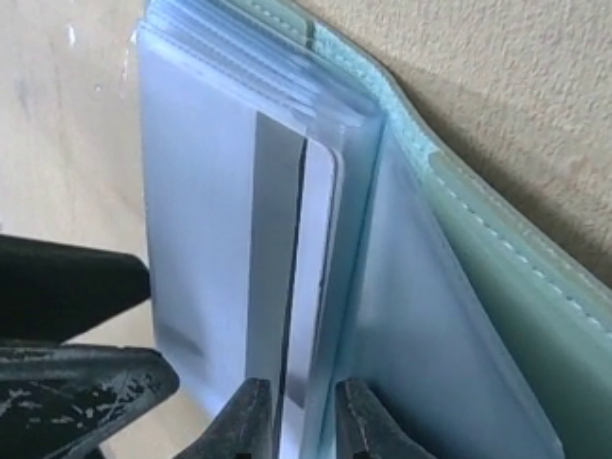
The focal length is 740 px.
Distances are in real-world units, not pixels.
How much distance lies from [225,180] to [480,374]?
2.50 inches

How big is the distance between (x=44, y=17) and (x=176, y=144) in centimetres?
14.3

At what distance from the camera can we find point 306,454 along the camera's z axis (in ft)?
0.54

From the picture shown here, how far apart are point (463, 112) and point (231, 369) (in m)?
0.09

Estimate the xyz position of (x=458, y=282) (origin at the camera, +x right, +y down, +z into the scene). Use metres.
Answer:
(0.022, 0.008, 0.107)

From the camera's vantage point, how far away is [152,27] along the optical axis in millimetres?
153

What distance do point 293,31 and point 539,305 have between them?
0.227 ft

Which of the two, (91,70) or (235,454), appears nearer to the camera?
(235,454)

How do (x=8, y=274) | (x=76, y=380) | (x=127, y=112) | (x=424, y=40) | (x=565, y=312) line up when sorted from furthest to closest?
(x=127, y=112) > (x=8, y=274) > (x=76, y=380) > (x=424, y=40) > (x=565, y=312)

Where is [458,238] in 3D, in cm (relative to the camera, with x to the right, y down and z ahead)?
(2.2, 0.2, 11.0)

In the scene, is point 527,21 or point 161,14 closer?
point 527,21

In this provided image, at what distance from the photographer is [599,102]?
93 mm

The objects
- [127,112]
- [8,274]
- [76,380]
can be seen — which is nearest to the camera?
[76,380]

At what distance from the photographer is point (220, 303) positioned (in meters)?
0.16

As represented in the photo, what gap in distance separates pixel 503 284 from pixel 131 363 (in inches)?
3.45

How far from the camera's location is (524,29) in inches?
3.95

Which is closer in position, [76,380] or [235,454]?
[235,454]

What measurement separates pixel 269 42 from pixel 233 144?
0.02 meters

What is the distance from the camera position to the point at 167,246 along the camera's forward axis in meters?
0.17

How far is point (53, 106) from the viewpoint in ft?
0.94

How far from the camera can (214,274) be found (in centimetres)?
16.2

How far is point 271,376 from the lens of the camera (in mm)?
158

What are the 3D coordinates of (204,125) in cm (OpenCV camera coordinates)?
(-1.9, -1.9, 14.5)
